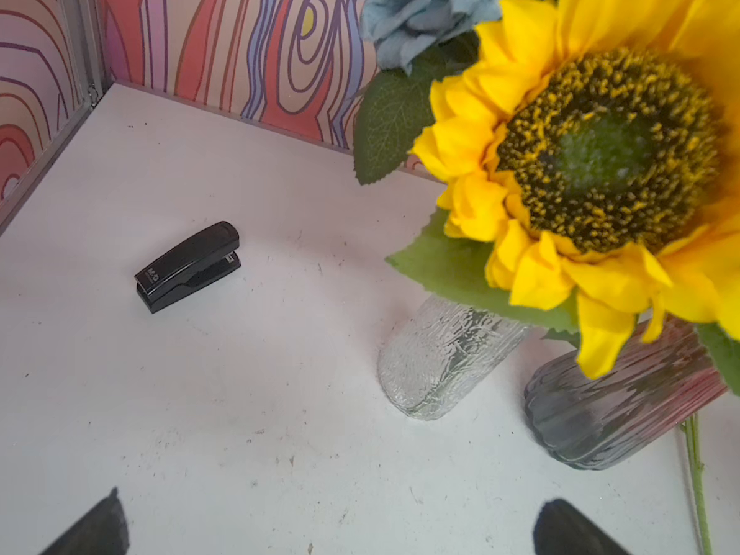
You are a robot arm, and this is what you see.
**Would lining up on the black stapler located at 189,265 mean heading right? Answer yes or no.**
no

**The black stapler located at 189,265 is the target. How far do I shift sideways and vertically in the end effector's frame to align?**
left: 0.127 meters, then down: 0.070 meters

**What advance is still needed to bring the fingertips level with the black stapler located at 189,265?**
0.288 meters

